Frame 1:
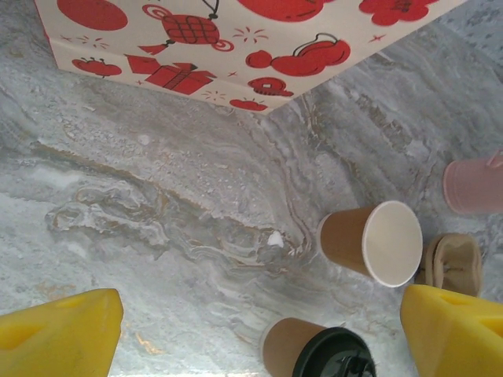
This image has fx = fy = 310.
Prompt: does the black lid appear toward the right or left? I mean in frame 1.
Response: right

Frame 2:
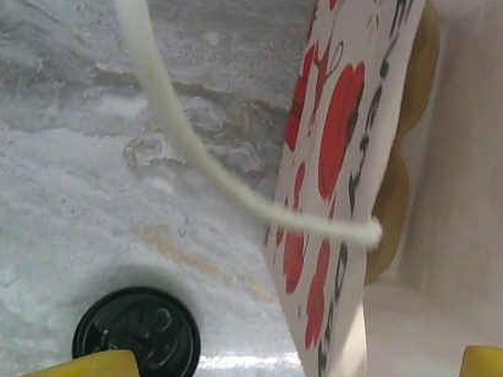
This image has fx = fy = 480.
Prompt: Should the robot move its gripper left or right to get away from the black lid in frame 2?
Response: right

